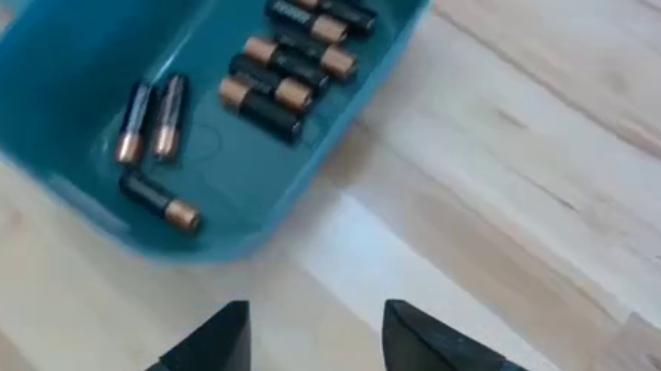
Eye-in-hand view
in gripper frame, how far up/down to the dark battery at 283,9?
Up 0.084 metres.
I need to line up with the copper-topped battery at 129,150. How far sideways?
Left 0.086 metres.
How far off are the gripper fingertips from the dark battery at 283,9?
0.213 metres.
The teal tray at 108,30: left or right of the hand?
Left.
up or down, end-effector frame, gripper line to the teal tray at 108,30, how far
Up 0.073 metres.
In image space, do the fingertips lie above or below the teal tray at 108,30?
Below.
